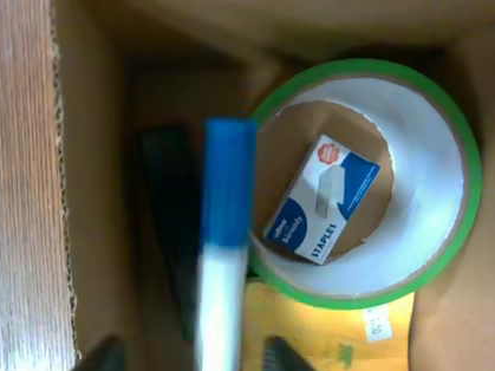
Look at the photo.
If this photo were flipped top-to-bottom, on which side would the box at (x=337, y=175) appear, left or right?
right
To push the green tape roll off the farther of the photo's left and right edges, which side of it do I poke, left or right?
right
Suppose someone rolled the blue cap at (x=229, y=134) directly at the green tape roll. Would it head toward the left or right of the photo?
right
